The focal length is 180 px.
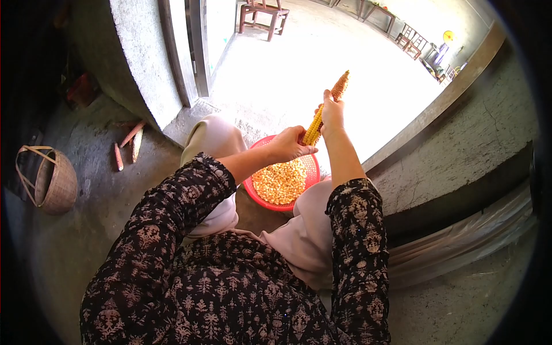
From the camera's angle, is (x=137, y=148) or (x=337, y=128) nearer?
(x=337, y=128)

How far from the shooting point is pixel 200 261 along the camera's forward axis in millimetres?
285

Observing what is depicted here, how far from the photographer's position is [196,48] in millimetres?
577

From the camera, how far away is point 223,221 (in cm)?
39.1

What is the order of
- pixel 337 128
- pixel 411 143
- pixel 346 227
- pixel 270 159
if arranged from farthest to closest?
1. pixel 411 143
2. pixel 270 159
3. pixel 337 128
4. pixel 346 227

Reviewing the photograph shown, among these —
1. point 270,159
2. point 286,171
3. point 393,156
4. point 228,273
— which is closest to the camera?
point 228,273

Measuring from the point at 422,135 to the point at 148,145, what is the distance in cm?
121.9

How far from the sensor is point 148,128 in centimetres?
83.0

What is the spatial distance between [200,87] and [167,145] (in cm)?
36.8

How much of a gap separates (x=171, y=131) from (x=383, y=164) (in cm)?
98.1

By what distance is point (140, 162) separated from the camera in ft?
2.535

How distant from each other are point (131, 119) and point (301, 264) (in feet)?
4.285

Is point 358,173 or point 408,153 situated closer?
point 358,173

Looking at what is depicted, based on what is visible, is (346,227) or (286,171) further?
(286,171)

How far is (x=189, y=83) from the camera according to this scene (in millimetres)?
719

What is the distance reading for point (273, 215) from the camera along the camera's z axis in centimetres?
79.6

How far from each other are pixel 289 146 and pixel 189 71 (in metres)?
0.689

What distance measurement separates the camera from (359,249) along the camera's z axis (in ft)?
0.746

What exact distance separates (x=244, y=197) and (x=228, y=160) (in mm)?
518

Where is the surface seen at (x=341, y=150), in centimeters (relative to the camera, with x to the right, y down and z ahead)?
(11.6, -4.2, 29.0)

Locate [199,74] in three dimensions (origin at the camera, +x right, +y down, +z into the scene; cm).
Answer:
(-37.2, -49.6, 72.4)

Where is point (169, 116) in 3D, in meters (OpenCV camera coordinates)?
(-0.565, -0.309, 0.799)

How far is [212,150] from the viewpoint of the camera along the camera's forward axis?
324 mm
